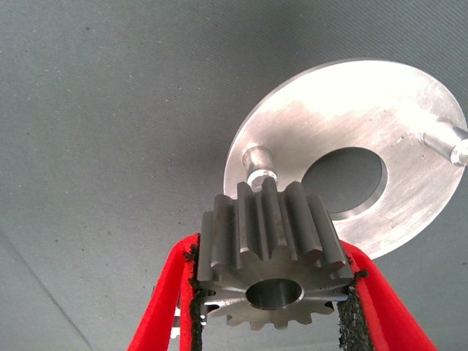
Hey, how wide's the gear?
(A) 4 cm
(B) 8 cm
A
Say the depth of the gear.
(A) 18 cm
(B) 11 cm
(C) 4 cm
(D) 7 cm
D
